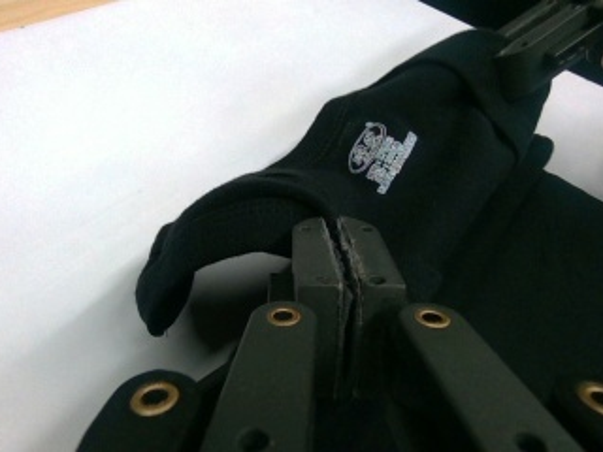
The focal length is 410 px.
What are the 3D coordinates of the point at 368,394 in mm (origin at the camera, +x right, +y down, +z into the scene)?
(14, 35, 85)

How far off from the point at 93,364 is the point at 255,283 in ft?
0.258

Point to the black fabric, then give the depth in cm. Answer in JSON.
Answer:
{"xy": [423, 177], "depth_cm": 17.7}

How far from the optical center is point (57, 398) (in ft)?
0.511

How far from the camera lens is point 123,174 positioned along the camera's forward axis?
0.232m

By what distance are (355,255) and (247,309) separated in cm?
11.3

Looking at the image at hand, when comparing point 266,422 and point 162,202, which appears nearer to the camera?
point 266,422

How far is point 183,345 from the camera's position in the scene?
6.99 inches

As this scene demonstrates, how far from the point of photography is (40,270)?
7.33 inches

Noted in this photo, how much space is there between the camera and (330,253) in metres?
0.094

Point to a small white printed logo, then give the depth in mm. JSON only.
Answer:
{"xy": [383, 157], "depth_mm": 176}

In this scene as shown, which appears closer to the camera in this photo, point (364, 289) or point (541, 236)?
point (364, 289)

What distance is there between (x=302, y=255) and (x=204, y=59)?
11.05 inches

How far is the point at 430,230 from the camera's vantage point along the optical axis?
16.7cm

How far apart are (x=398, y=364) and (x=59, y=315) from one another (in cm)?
16.0

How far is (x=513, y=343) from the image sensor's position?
216mm

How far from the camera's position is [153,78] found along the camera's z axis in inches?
11.60

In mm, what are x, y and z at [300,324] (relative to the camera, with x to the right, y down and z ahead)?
(0, 17, 70)

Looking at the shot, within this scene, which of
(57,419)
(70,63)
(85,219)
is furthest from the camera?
(70,63)
